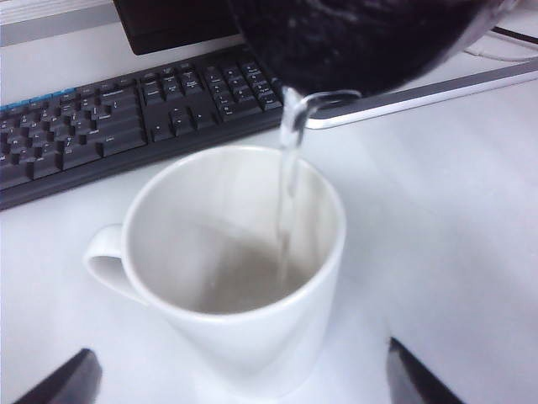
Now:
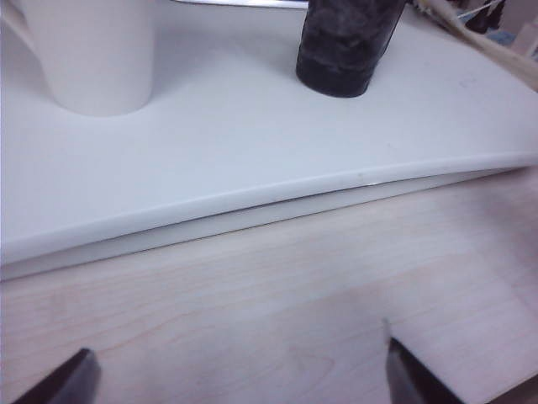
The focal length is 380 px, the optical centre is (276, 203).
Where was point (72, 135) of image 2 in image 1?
out of view
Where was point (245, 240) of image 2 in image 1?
out of view
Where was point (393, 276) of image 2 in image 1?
out of view
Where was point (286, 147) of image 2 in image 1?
out of view
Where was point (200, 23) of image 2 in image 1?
[345, 166]
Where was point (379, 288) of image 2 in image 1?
out of view
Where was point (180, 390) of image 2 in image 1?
out of view
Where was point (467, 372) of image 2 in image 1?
out of view
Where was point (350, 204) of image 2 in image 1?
out of view
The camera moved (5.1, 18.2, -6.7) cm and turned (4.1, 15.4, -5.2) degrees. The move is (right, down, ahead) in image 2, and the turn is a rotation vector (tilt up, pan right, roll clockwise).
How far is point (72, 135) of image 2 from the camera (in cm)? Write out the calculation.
Same point in image 1: out of view, so can't triangulate
Depth by eye ≈ 24.7 cm
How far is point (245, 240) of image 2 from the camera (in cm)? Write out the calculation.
Same point in image 1: out of view, so can't triangulate
Depth by eye ≈ 27.3 cm
